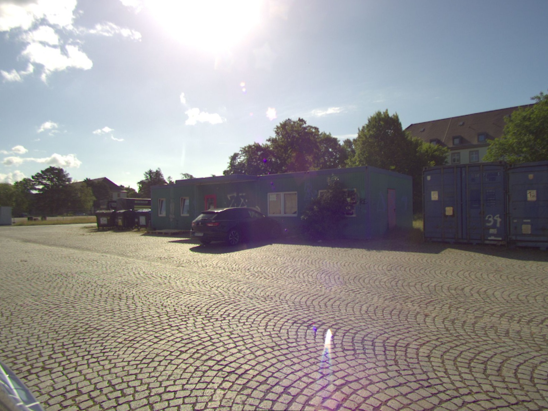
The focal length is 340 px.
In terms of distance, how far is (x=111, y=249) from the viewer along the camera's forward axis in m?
13.3

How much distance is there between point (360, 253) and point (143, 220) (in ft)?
61.5

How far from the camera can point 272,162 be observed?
44.2 m

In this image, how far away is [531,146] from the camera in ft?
82.7

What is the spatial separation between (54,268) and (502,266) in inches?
411

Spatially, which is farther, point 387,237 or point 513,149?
point 513,149

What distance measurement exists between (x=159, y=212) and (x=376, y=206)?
49.1ft

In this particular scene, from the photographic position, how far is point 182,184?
21409 mm

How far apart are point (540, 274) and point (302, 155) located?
41.4 meters

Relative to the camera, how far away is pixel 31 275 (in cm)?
759

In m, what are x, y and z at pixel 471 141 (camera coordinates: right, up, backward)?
(35.91, 11.34, -61.95)

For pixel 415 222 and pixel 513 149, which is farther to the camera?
pixel 513 149

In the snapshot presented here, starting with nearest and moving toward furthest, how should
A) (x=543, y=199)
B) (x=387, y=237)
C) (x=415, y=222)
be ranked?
(x=543, y=199) → (x=387, y=237) → (x=415, y=222)

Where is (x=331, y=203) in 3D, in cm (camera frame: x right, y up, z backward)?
(237, 6, -1402)

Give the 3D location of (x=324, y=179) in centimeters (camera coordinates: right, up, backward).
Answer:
(226, 113, -1511)

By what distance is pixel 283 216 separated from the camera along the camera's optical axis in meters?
16.6

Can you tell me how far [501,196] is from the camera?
1073 cm

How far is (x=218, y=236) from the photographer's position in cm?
1257

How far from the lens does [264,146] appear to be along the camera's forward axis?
1795 inches

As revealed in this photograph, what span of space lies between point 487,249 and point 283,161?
37.5m

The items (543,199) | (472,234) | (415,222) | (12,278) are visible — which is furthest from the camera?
(415,222)

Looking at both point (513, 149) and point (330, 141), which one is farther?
point (330, 141)

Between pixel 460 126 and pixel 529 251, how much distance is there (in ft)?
219
